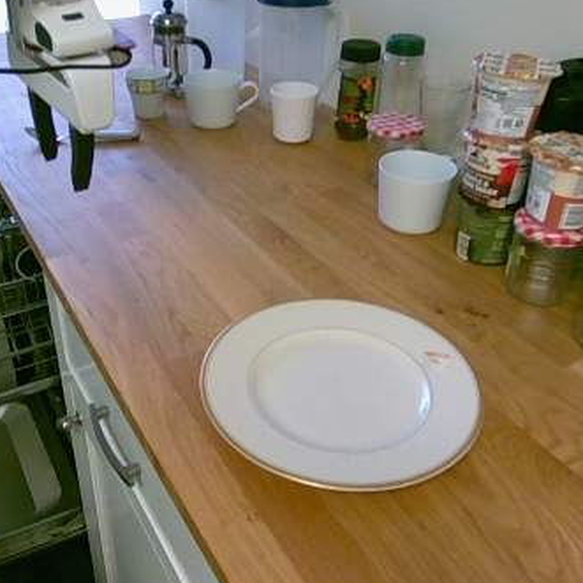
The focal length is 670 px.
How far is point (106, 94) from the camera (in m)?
0.676
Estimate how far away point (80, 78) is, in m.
0.654
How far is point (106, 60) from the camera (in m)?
0.667
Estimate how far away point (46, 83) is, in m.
0.725
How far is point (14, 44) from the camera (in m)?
0.767
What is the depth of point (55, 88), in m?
0.709
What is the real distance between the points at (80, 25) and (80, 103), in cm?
7.3
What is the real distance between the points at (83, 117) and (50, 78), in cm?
7.7
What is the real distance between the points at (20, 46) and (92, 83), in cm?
15.9
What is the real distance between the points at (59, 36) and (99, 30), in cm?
4.1
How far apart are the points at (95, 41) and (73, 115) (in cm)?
8.1
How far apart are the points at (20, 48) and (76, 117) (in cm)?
14.4
